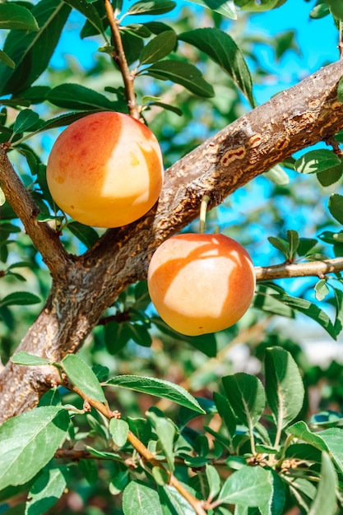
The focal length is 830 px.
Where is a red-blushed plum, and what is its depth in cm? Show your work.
Position in the image: (105, 169)
Endpoints: (53, 199), (157, 141)
Size in the image = √((157 - 53)² + (199 - 141)²) = 119 px
Physical size ≈ 4.9 cm
Depth = focal length × physical size / size in the image = 830 × 4.9 / 119 = 34.2 cm
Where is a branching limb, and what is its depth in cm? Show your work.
Position in the image: (146, 454)
Endpoints: (72, 387), (204, 512)
Size in the image = √((204 - 72)² + (512 - 387)²) = 182 px
Physical size ≈ 6.5 cm
Depth = focal length × physical size / size in the image = 830 × 6.5 / 182 = 29.6 cm
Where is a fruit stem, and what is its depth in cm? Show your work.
Position in the image: (203, 213)
Endpoints: (201, 234), (206, 195)
Size in the image = √((206 - 201)² + (234 - 195)²) = 39 px
Physical size ≈ 1.6 cm
Depth = focal length × physical size / size in the image = 830 × 1.6 / 39 = 34.1 cm
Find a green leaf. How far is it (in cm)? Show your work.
Position in the image: (157, 389)
Endpoints: (109, 379), (204, 410)
Size in the image = √((204 - 109)² + (410 - 379)²) = 100 px
Physical size ≈ 3.5 cm
Depth = focal length × physical size / size in the image = 830 × 3.5 / 100 = 29.1 cm
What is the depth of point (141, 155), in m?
0.342
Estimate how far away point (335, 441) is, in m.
0.306
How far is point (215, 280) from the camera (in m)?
0.334
